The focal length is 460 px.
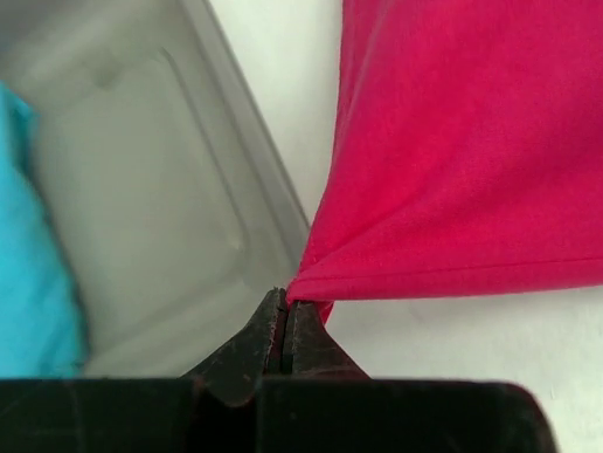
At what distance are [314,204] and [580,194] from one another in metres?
0.144

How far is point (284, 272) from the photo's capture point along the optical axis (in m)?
0.290

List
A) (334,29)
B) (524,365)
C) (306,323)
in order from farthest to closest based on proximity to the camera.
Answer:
1. (334,29)
2. (524,365)
3. (306,323)

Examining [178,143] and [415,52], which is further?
[178,143]

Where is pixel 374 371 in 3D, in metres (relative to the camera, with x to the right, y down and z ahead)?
(0.043, 0.086, 0.268)

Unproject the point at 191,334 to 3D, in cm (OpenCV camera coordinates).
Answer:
(-7.4, 7.2, 30.6)

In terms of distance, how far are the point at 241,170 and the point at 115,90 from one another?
120mm

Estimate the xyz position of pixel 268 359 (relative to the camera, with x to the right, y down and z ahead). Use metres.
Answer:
(-0.007, 0.027, 0.090)

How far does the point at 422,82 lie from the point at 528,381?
168mm

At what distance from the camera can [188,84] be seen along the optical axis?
32.3 centimetres

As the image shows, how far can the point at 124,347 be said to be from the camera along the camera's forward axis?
12.59 inches

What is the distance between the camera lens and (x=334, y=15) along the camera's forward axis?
0.297m

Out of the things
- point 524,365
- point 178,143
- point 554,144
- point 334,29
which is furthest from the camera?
point 178,143

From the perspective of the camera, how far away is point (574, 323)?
23.9cm

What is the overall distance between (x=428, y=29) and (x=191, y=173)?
0.587 ft

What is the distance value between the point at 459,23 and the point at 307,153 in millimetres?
116

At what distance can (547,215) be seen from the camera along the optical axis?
0.206m

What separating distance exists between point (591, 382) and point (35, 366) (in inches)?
12.92

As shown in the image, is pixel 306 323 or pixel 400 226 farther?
pixel 400 226

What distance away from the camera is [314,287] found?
0.138 meters

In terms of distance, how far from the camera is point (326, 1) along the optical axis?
0.984 feet

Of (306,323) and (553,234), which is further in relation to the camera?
(553,234)

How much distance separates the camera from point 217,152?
312 mm
